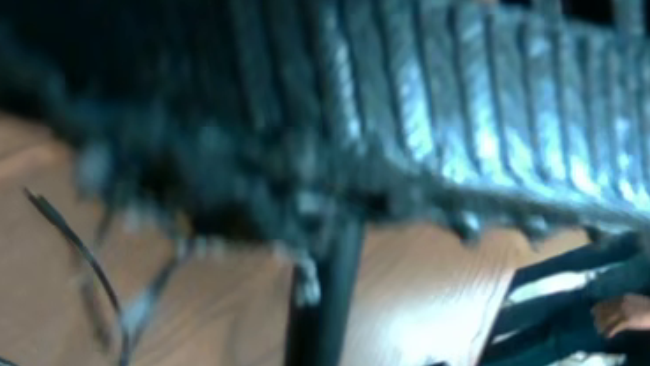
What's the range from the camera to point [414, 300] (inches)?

27.0in

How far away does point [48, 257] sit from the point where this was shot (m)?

0.400m

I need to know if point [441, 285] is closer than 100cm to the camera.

yes

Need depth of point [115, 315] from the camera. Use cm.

41.6cm

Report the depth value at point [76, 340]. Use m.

0.388m

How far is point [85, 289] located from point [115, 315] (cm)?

2.9cm

